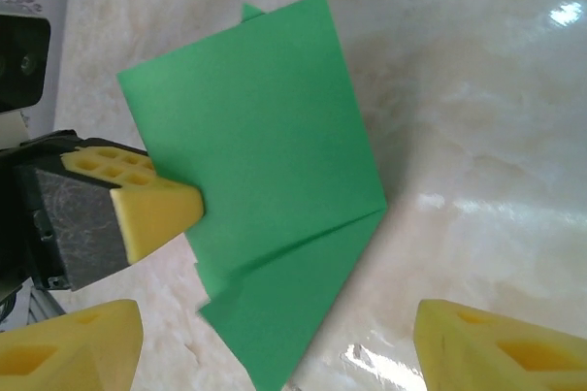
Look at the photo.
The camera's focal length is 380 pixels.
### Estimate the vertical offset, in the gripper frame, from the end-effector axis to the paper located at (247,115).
1 in up

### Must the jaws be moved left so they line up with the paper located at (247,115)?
yes

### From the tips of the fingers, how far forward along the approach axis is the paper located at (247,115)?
3 in

